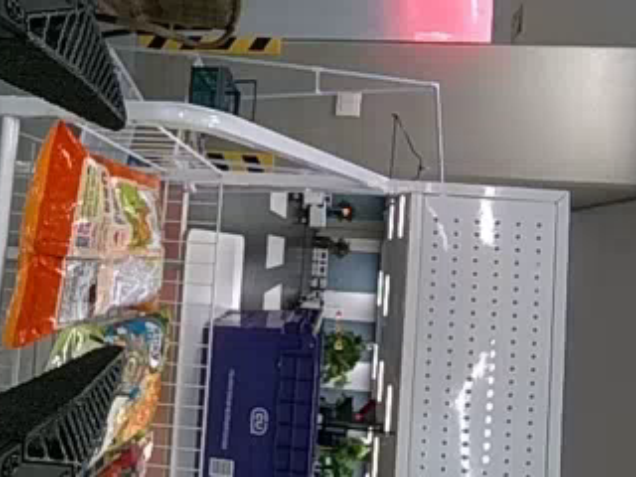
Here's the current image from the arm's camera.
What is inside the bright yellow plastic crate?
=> The plastic crate is dark blue or purple, not bright yellow, and its contents aren't clear from here.
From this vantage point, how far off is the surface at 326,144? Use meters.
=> 2.22 meters
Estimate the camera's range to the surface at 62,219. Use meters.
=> 0.32 meters
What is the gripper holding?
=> The gripper doesn't appear to be holding anything; its black fingers are open.
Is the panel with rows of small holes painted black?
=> No, the panel with rows of holes is white or light grey.
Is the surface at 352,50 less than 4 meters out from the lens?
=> Yes
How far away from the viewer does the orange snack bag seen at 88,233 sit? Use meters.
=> 0.33 meters
